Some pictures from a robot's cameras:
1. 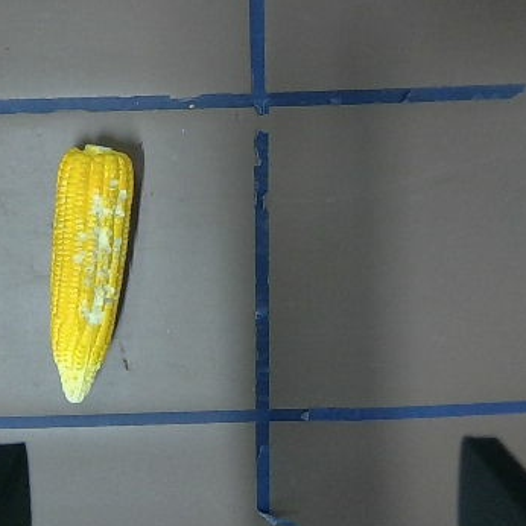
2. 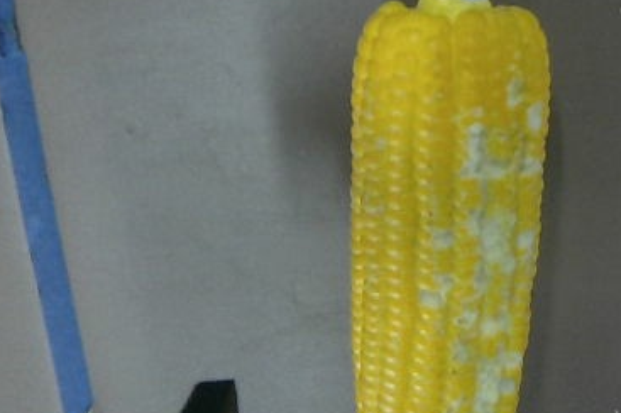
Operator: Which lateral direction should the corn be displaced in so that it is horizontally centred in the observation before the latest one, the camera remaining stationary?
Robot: right
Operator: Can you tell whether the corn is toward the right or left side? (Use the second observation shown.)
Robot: right
